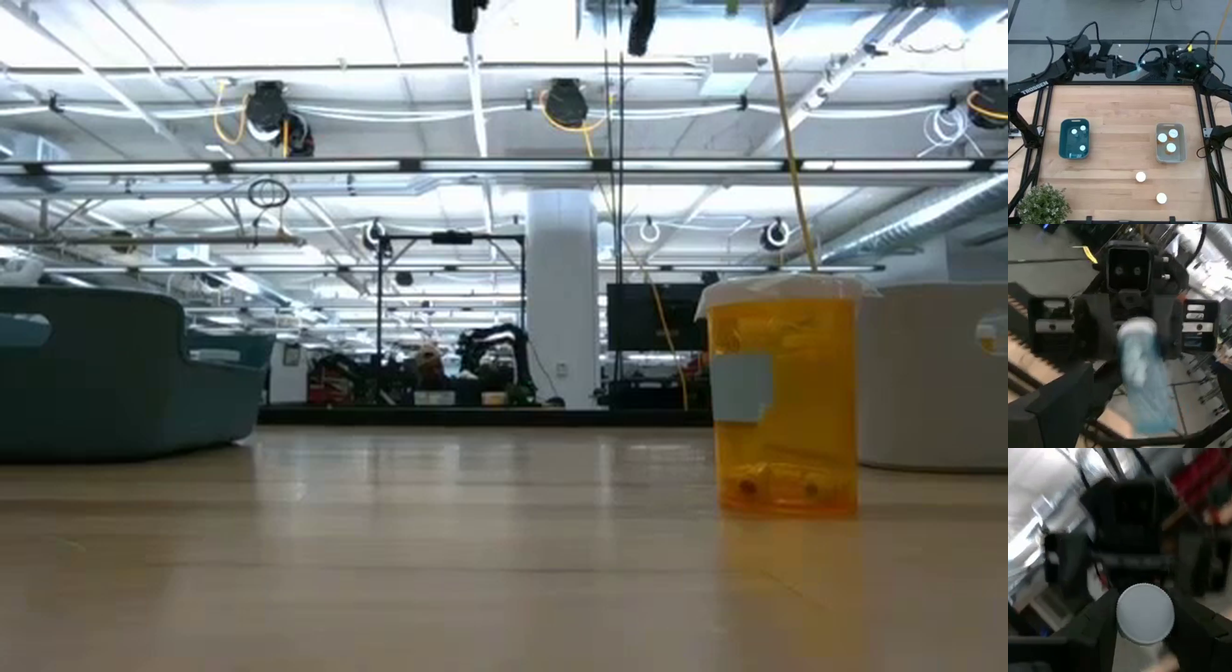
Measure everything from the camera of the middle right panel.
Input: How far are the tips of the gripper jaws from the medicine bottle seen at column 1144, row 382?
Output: Around 1.7 cm.
